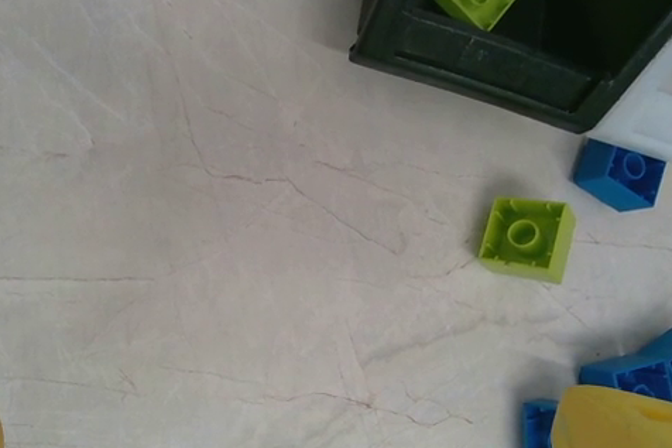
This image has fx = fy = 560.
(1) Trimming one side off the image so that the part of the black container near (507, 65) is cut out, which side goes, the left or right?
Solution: right
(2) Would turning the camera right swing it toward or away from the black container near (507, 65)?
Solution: toward
